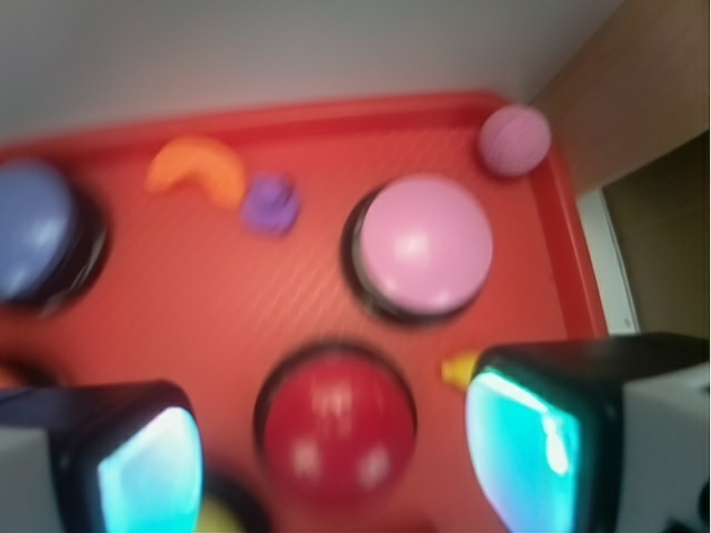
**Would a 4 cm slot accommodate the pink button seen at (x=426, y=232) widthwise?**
No

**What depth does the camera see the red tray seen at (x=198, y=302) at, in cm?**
It's roughly 20.8 cm from the lens.

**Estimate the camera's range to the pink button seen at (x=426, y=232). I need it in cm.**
Estimated at 19.0 cm.

